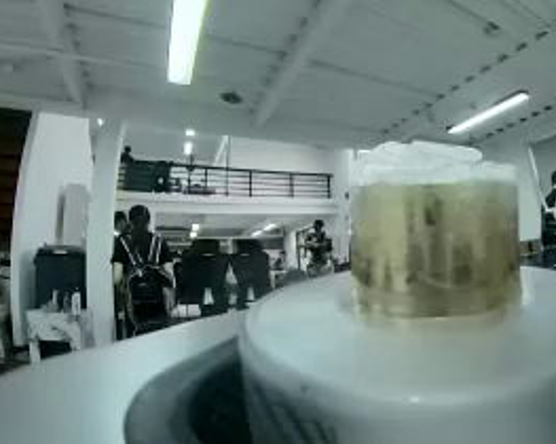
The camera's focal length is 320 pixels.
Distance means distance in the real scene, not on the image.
Q1. Determine the distance from point column 210, row 123 to point column 233, row 117. A rough figure will do. Tell me briefly.
A1. They're about 31 cm apart.

Q2. Determine the distance from point column 159, row 77 to point column 184, row 7. A rough figure will do. Tell me briefly.
A2. They're about 170 cm apart.

Q3. Determine the distance from point column 428, row 26 to point column 278, row 94. A rough figure will do. Tell me briefly.
A3. They're about 171 cm apart.

Q4. So how far away from us is point column 233, row 117 in this picture? A rough figure will do. Tell me briefly.
A4. 426 cm, roughly.

Q5. Along the viewing direction, how far away is point column 278, row 94? A rough figure will do. Tell me briefly.
A5. Looks like 335 cm.

Q6. Point column 316, row 1 and point column 210, row 123: which one is nearer to the camera? Tell me briefly.
A6. Going with point column 316, row 1.

Q7. How far into the scene is point column 428, row 26, counting from the camera? A rough figure will do. Tell me briefly.
A7. It's about 224 cm away.

Q8. Where along the depth axis is point column 159, row 77, counting from the camera? A rough figure will do. Tell me briefly.
A8. It's about 347 cm away.

